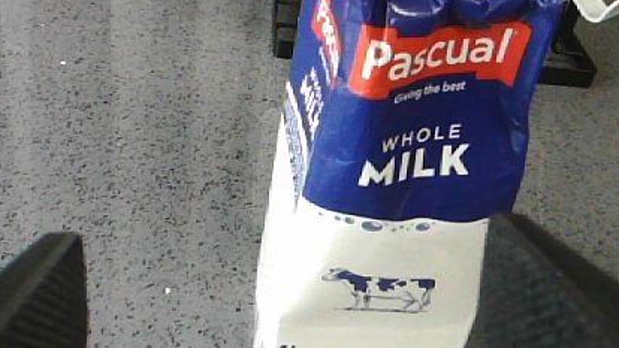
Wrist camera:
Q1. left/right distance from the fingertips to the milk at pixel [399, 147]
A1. Right: 3.0 centimetres.

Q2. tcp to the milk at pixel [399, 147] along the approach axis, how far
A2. 9.4 centimetres.

